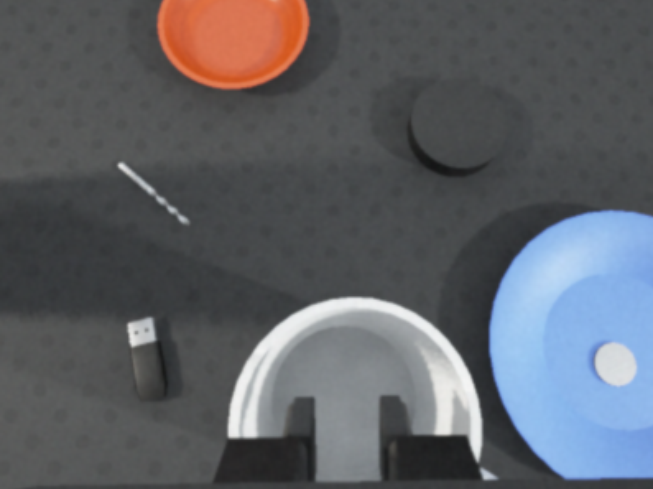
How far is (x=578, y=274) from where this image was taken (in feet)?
0.86

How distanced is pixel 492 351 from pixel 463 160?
0.330 feet

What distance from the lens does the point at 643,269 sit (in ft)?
0.86

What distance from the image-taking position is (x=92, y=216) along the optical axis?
0.28 metres

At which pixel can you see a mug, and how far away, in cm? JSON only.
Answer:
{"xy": [356, 382], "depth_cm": 25.2}

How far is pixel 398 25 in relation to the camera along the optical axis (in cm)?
30.2

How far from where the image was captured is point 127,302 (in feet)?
0.87

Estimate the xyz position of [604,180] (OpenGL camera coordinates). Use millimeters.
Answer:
(159, 37, -280)

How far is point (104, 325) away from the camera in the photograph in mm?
262

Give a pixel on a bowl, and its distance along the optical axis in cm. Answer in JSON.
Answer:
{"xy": [232, 23], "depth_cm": 29.7}

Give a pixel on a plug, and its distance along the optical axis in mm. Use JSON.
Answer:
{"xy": [147, 361], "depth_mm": 250}

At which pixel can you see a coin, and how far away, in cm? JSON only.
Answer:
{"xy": [614, 364], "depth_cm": 25.2}

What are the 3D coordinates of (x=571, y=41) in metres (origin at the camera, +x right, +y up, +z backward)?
(0.150, 0.124, -0.300)

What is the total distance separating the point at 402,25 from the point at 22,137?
0.23 meters

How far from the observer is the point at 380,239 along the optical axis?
272mm

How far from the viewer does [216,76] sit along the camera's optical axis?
0.28 metres
